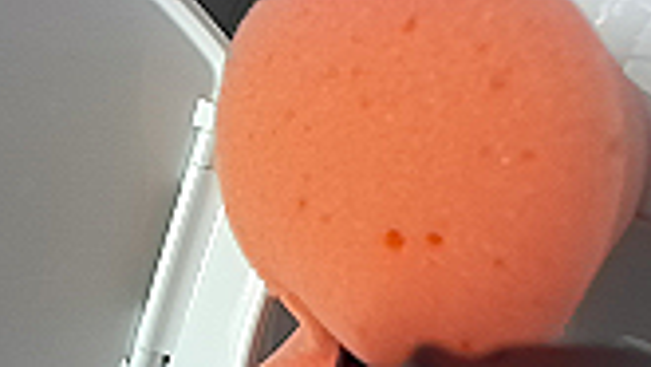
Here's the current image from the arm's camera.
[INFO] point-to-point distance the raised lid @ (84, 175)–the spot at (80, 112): 3.8 centimeters
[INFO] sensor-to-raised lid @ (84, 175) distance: 20.8 centimeters
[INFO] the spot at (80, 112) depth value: 20.1 centimeters
